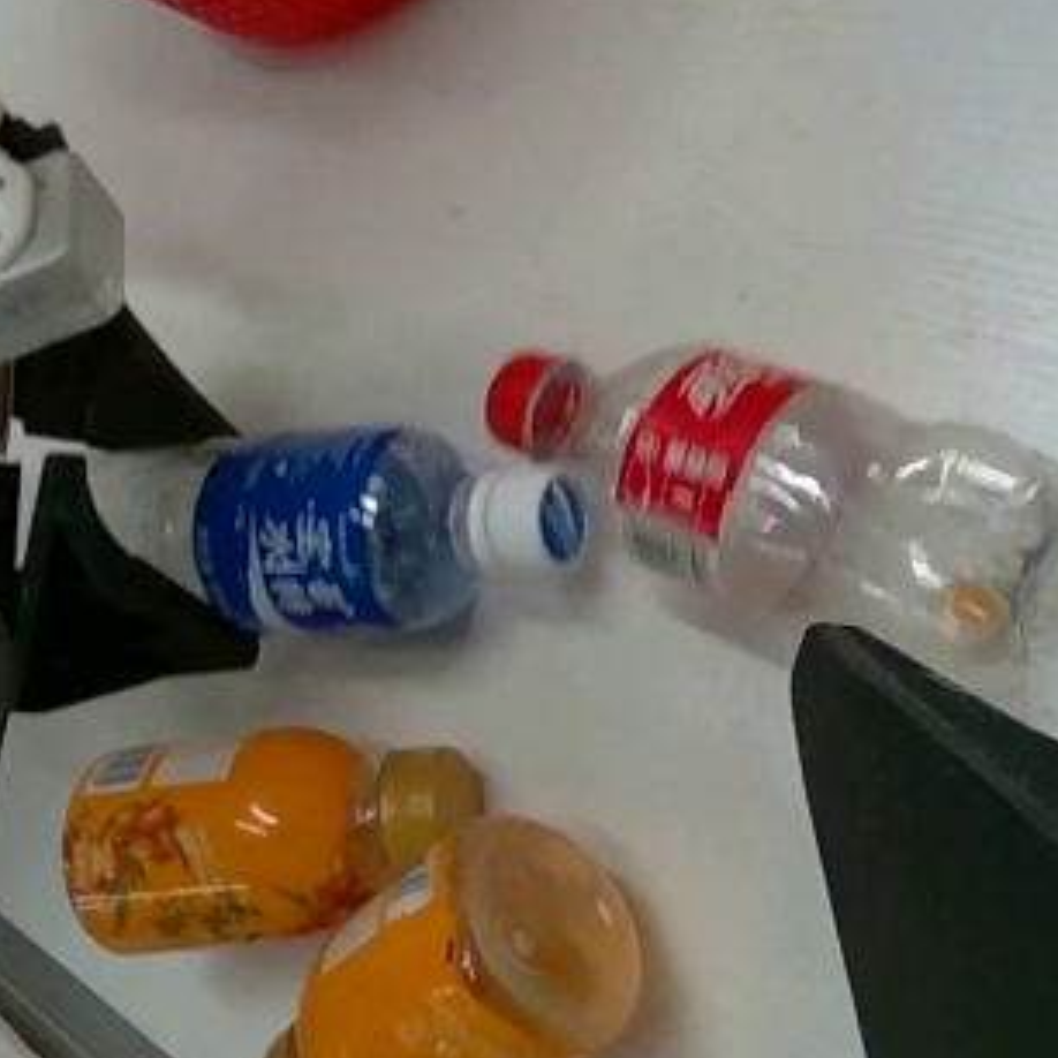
the blue-labelled bottle width across (mm): 56
max dimension of the blue-labelled bottle (mm): 141
sensor-to-blue-labelled bottle distance (mm): 361
